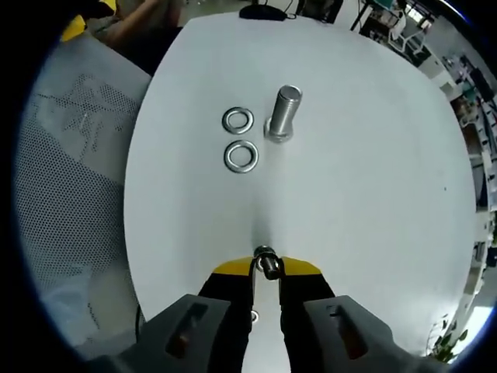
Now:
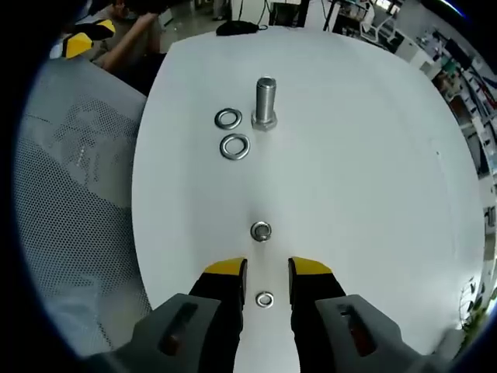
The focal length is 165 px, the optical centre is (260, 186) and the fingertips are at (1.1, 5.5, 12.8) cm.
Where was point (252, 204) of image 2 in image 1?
[256, 221]
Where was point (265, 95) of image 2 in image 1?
[286, 108]
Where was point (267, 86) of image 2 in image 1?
[291, 99]
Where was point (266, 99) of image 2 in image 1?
[286, 112]
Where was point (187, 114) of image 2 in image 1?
[192, 107]
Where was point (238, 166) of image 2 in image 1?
[243, 179]
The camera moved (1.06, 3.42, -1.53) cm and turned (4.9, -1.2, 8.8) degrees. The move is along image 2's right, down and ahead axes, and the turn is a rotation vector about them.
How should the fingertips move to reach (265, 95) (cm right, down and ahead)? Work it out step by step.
Same point in image 1: (286, 108)
Lens distortion: too large to triangulate
Estimated depth ≈ 15.3 cm
Right of the camera ≈ 0.4 cm
Down from the camera ≈ -9.5 cm
Offset = (right, down, depth) - fingertips = (0.4, -9.5, 15.3) - (1.1, 5.5, 12.8) = (-0.7, -15.0, 2.5) cm
Would the fingertips close on that exact spot? no
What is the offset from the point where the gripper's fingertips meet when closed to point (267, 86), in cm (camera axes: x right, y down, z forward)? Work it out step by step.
Same point in image 1: (291, 99)
Lens distortion: too large to triangulate
Estimated depth ≈ 14.1 cm
Right of the camera ≈ 0.7 cm
Down from the camera ≈ -9.9 cm
Offset = (right, down, depth) - fingertips = (0.7, -9.9, 14.1) - (1.1, 5.5, 12.8) = (-0.4, -15.4, 1.3) cm
Would the fingertips close on that exact spot? no
